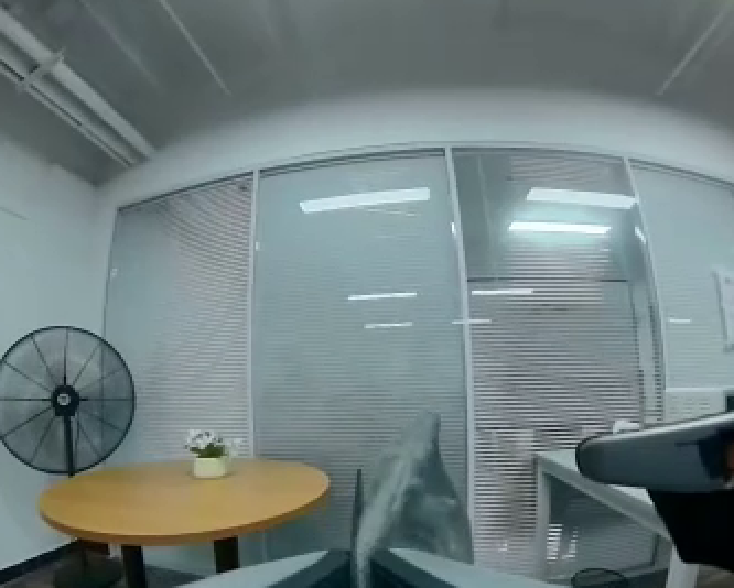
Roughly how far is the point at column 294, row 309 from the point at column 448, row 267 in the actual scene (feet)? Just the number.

2.7

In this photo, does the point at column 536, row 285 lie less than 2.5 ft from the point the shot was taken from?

Nope

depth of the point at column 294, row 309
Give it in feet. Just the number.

5.7

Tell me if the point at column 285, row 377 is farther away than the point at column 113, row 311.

Nope

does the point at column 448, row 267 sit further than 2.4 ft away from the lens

Yep

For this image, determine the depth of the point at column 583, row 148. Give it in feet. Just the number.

6.1

